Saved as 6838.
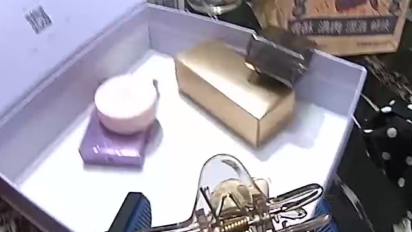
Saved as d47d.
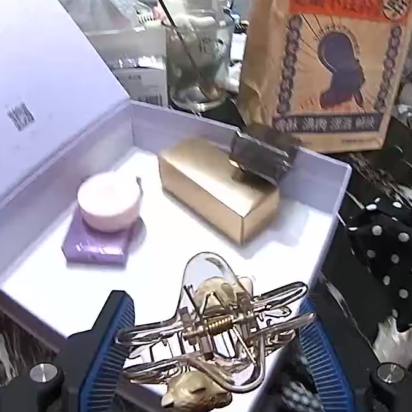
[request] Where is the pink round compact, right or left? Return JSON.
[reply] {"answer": "left"}
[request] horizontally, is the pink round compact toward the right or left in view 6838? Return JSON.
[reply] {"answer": "left"}
